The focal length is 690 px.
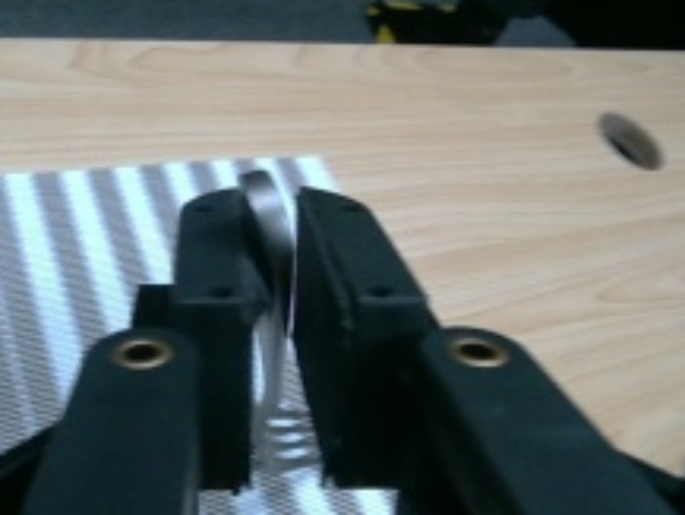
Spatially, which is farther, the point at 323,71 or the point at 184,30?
the point at 184,30

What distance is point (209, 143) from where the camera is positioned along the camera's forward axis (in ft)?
0.997

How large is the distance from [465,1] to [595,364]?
1.404 metres

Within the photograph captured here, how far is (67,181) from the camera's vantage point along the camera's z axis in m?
0.257

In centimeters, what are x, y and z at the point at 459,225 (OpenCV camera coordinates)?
(5.5, -1.5, 35.0)

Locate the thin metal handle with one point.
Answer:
(269, 206)

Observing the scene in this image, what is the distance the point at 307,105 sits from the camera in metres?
0.351

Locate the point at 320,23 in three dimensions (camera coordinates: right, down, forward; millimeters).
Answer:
(-56, -526, 1566)

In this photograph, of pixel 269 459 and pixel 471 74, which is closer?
pixel 269 459

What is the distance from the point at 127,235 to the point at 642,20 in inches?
56.32

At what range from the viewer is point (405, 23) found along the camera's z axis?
1648 millimetres

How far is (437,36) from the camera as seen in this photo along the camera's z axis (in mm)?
1640

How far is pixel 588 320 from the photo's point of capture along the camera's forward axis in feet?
1.160

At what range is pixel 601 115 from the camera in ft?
1.579

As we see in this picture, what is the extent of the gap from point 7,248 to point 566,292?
0.861 feet

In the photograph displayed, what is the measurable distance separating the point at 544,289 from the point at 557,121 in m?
0.143

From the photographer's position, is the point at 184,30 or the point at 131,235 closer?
the point at 131,235

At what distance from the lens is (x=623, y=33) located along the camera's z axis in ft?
4.864
